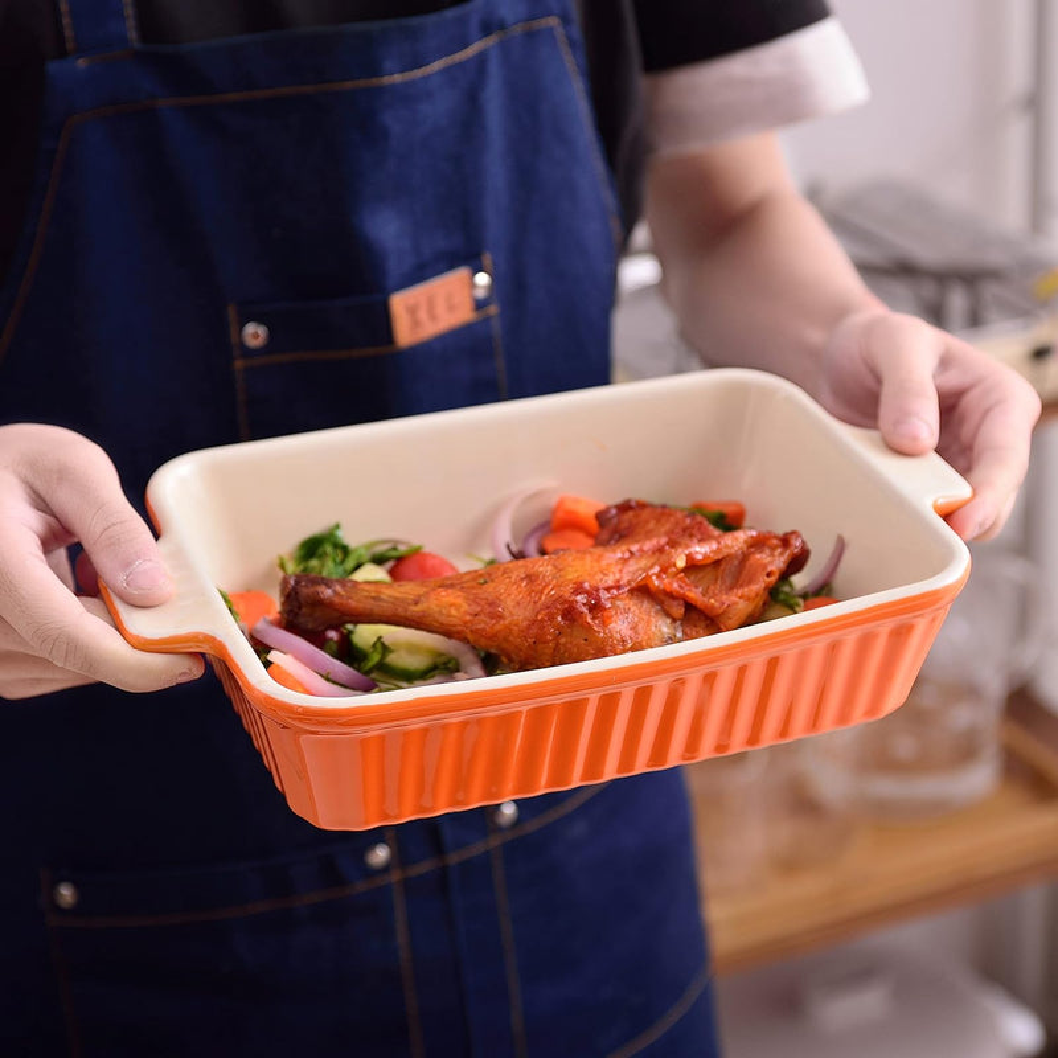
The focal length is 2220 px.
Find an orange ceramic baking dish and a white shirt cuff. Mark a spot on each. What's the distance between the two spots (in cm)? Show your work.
Orange ceramic baking dish: at (598, 694), depth: about 67.1 cm
White shirt cuff: at (754, 89), depth: about 93.8 cm
Offset across the image: about 24.7 cm
Depth offset = 93.8 - 67.1 = 26.7 cm
Total distance = sqrt(offset across the image^2 + depth offset^2) = sqrt(24.7^2 + 26.7^2) = 36.4 cm
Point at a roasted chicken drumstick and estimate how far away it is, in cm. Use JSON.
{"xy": [574, 591], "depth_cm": 72.1}
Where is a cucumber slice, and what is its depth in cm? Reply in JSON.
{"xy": [404, 651], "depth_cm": 74.6}
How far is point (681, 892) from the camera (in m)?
0.994
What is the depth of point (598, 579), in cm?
73.3
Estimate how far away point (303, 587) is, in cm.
73.5
